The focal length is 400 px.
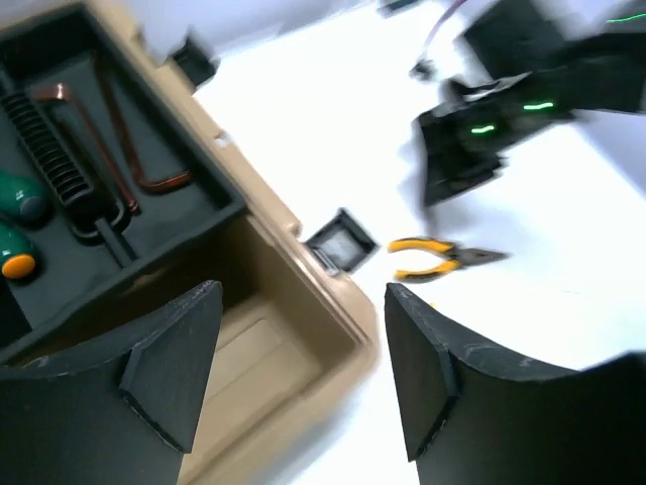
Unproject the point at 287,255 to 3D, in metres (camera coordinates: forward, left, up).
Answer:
(0.308, 0.022, -0.007)

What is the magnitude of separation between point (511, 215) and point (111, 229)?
1.640 feet

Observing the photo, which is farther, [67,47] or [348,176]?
[348,176]

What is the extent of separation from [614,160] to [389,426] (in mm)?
564

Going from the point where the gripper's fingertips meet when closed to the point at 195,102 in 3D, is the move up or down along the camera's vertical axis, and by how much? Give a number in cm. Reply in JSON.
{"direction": "up", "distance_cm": 14.3}

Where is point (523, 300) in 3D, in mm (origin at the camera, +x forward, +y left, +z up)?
(505, -267, -69)

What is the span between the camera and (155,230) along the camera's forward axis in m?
0.342

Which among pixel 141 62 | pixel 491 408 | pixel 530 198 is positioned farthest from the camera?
pixel 530 198

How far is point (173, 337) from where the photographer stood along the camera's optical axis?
102 millimetres

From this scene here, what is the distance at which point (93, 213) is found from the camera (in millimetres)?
313

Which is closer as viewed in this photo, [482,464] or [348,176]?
[482,464]

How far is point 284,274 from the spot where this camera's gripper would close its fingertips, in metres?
0.190

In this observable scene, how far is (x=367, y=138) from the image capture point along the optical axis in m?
0.575

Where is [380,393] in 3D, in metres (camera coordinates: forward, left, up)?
(0.438, -0.072, -0.163)

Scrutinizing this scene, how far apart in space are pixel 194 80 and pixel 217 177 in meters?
0.160

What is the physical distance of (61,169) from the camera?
0.304 m

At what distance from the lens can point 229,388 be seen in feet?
1.375

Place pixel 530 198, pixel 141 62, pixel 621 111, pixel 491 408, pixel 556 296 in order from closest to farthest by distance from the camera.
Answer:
pixel 491 408
pixel 621 111
pixel 141 62
pixel 556 296
pixel 530 198

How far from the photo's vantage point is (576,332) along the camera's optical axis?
1.628 ft

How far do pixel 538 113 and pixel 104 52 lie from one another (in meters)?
0.410

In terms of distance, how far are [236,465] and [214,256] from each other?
26.0 centimetres

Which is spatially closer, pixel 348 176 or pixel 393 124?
pixel 348 176

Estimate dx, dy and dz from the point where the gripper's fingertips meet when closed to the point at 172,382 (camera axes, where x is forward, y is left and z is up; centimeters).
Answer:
(-4.8, 3.2, -1.8)

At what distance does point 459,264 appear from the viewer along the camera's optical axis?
0.505m

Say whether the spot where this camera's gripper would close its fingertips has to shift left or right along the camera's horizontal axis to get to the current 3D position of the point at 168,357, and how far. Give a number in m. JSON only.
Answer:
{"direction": "left", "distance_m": 0.031}

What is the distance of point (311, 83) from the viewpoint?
23.78 inches

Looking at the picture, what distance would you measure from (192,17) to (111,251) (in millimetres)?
395
